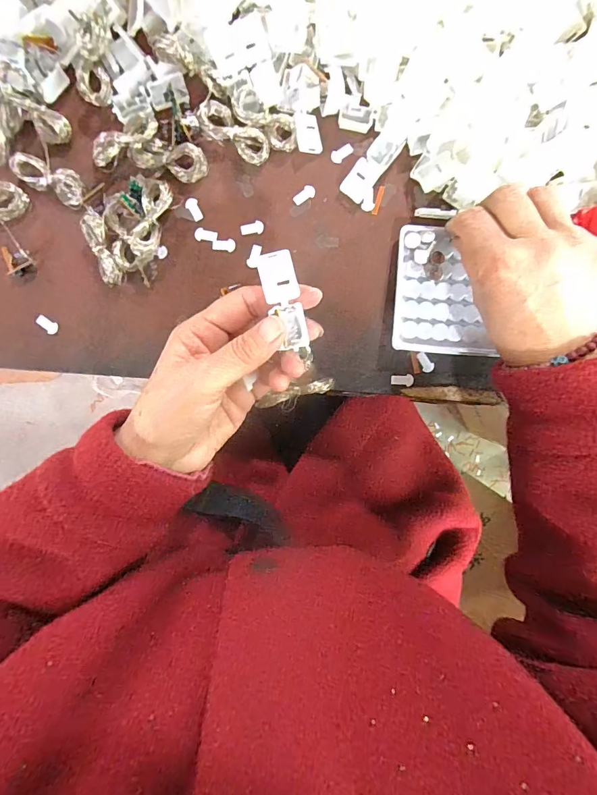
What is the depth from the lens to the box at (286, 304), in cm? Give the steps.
Edges: (273, 252), (302, 358)
Actual size parallel to the image plane ≈ 6.5 cm
Size in the image = sqrt((302 - 273)^2 + (358 - 252)^2) = 110 px
Focal length ≈ 390 px
Depth = focal length * actual size / size in the image = 390 * 6.5 / 110 = 23.0 cm
